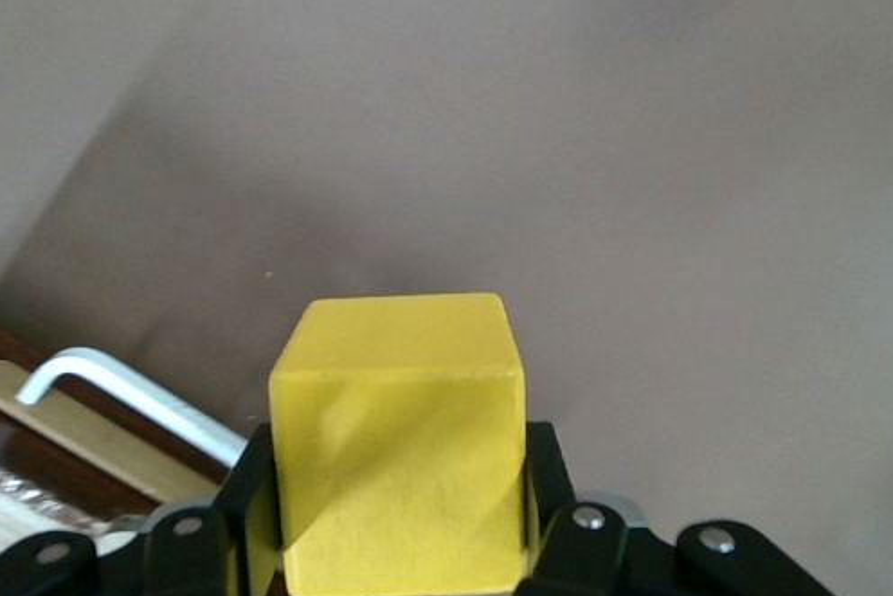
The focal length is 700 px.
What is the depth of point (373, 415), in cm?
13.3
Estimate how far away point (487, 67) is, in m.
0.423
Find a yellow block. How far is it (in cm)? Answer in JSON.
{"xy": [396, 443], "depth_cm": 13.4}
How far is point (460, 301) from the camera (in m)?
0.175
